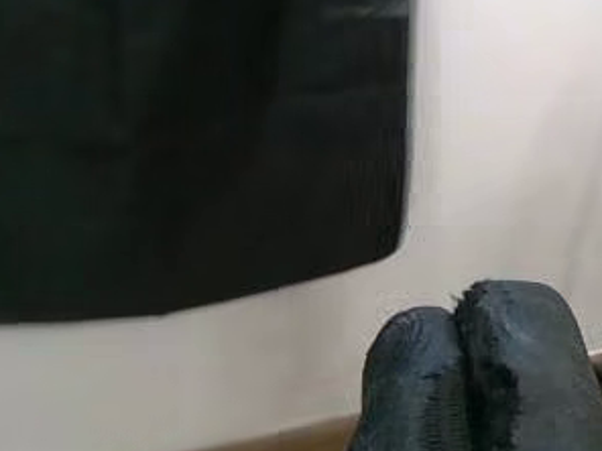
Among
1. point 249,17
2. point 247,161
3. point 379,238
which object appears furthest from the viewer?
point 379,238

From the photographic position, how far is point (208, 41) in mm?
594

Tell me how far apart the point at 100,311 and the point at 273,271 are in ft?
0.491

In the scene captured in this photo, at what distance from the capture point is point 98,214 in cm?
66.8

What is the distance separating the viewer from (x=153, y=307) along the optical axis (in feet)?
2.438

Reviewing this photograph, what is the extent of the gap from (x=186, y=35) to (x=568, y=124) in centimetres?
39.6

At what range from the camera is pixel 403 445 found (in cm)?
7.2

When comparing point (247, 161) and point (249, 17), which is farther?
point (247, 161)

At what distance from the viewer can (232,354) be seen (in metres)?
0.878

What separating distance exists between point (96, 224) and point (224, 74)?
16.3 cm

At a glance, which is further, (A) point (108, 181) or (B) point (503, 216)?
(B) point (503, 216)

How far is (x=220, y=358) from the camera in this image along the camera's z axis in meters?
0.879

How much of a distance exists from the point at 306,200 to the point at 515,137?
0.734 ft

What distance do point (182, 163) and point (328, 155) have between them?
118mm

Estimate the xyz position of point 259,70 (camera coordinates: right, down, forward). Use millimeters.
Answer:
(-29, -116, 619)

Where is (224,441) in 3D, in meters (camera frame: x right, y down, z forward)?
(-0.083, 0.247, 0.971)

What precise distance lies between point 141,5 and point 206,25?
1.79 inches

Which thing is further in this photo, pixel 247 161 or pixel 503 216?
pixel 503 216

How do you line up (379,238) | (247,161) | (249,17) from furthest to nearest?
(379,238), (247,161), (249,17)

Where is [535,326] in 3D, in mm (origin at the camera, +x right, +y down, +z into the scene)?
(24, 10, 82)

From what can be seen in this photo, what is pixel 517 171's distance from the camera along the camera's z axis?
2.647 ft

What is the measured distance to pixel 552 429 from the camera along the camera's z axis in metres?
0.068

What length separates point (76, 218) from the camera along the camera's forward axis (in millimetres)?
667
